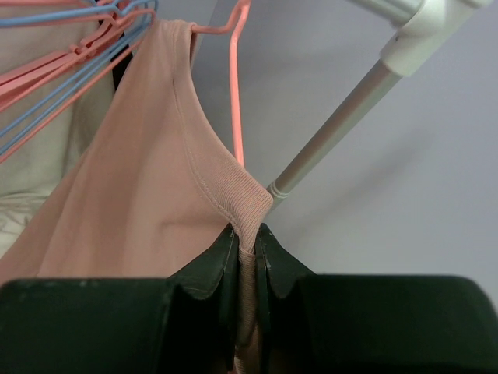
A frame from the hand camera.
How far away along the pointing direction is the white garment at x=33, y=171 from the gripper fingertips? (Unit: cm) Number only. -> 19.3
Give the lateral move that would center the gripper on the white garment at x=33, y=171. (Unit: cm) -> 28.1 to the left
